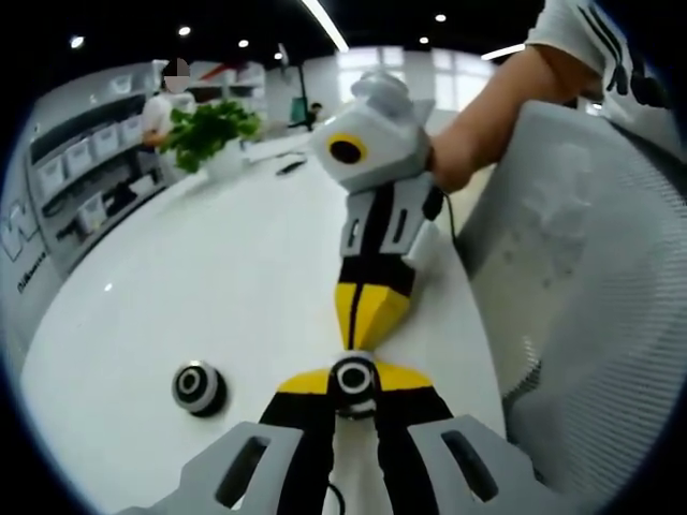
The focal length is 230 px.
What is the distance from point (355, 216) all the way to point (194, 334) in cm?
18.1

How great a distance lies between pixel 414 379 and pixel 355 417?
49 millimetres

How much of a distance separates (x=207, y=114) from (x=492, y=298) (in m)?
0.81

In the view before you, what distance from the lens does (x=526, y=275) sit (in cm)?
15.3

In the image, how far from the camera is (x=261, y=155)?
0.92 metres

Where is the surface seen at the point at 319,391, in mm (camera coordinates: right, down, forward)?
(-13, 55, 87)

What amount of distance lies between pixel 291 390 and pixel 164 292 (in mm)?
250

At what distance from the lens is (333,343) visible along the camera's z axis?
0.16m

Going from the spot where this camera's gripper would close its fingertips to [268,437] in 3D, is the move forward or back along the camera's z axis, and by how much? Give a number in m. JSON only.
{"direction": "back", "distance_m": 0.063}

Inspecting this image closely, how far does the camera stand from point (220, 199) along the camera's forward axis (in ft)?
1.57

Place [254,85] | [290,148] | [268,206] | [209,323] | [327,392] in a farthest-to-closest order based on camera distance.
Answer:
[254,85] > [290,148] > [268,206] > [209,323] > [327,392]

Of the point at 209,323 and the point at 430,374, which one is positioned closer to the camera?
the point at 430,374

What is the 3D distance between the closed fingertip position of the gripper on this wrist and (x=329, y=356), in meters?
0.04

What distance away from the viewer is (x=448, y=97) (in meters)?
3.69

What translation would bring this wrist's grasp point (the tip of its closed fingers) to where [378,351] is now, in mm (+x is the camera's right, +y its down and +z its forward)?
(16, 3, 35)

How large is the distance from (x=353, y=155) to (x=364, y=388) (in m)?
0.14

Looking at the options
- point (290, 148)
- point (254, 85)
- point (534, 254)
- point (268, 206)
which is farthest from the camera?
point (254, 85)

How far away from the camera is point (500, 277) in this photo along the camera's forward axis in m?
0.18

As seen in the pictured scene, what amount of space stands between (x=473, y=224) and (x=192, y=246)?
1.311 ft

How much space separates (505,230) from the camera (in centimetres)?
18.7

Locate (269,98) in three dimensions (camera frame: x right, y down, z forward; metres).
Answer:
(-1.820, -3.761, 3.963)

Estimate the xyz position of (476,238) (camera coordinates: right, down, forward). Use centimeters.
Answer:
(14.0, -2.8, 22.5)

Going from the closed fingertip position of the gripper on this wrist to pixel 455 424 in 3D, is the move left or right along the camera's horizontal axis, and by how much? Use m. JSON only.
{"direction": "right", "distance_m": 0.031}

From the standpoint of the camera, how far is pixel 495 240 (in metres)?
0.20

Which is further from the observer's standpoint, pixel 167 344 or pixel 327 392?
pixel 167 344

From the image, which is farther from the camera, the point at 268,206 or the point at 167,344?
the point at 268,206

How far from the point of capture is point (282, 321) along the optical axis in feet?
0.59
